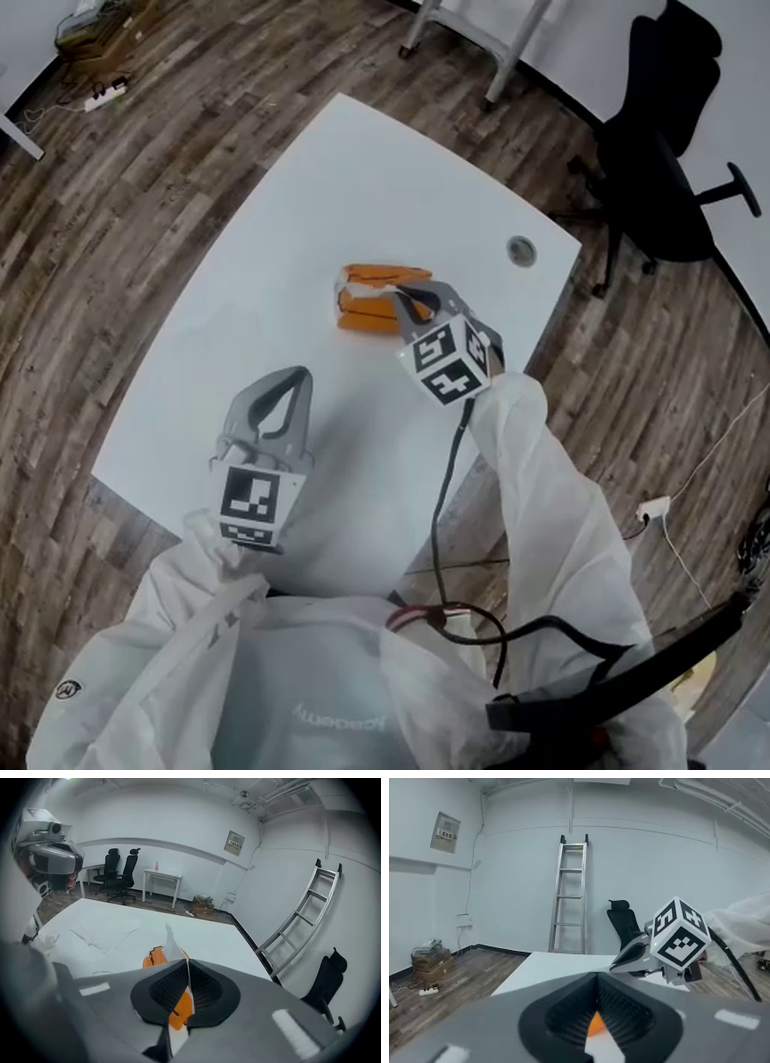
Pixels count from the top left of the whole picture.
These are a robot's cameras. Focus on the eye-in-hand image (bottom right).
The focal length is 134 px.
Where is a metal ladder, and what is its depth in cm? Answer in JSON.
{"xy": [570, 896], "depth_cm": 162.5}
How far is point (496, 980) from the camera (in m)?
1.246
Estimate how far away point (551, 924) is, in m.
1.569
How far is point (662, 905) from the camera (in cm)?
179.0
